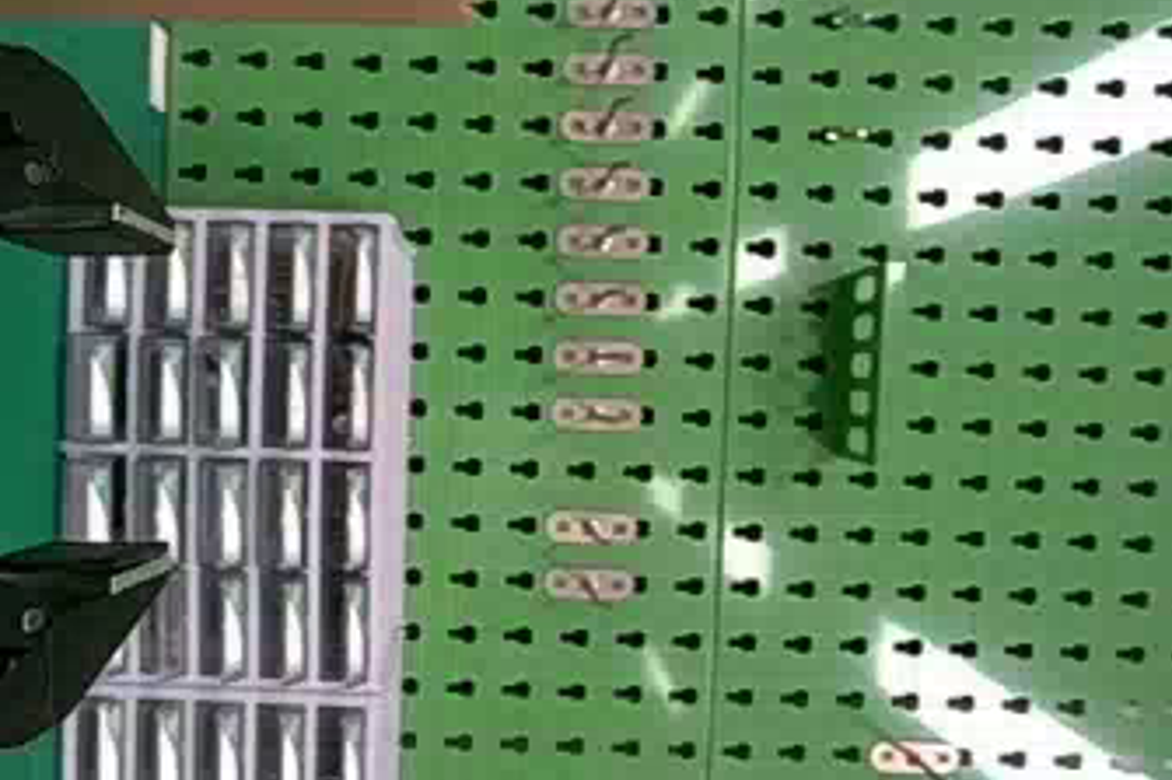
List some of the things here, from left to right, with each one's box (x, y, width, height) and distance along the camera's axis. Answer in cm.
metal pegboard hook: [812, 126, 63, 17], 72.9 cm
metal pegboard hook: [815, 7, 77, 24], 72.2 cm

